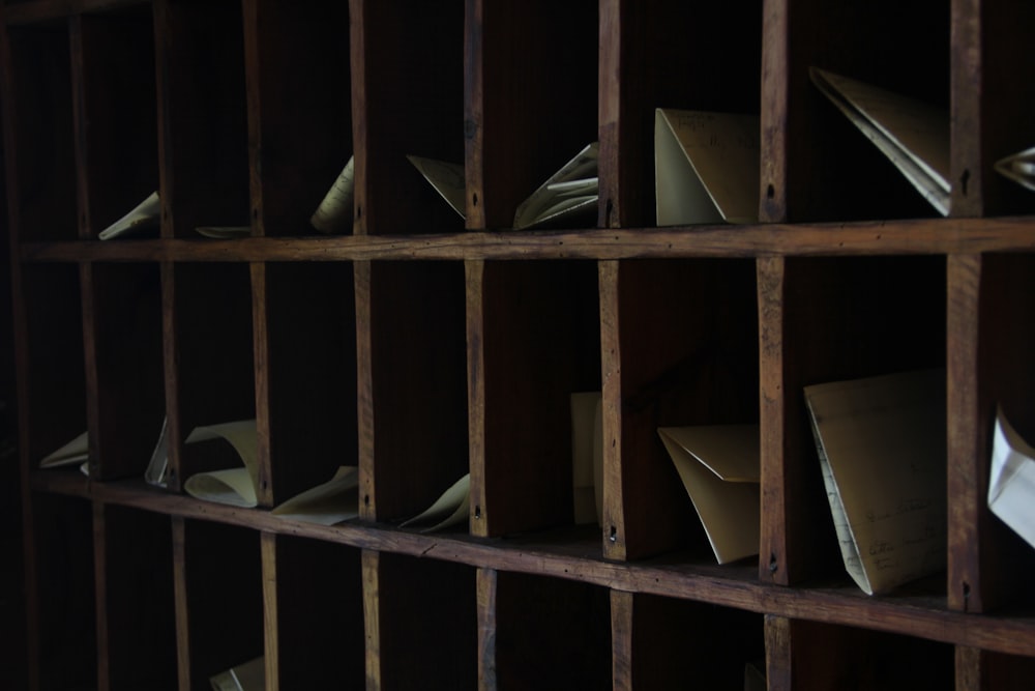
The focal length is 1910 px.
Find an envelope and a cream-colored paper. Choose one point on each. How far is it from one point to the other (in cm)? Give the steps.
Envelope: at (721, 483), depth ≈ 149.8 cm
Cream-colored paper: at (884, 473), depth ≈ 140.3 cm
Difference across the image ≈ 11.0 cm
Depth difference = 149.8 - 140.3 = 9.5 cm
Straight-line distance = sqrt(difference across the image^2 + depth difference^2) = sqrt(11.0^2 + 9.5^2) = 14.5 cm
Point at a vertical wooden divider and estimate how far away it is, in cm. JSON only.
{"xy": [965, 438], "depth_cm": 130.2}
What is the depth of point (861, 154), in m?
1.450
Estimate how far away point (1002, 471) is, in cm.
129.2
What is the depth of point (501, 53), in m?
1.568
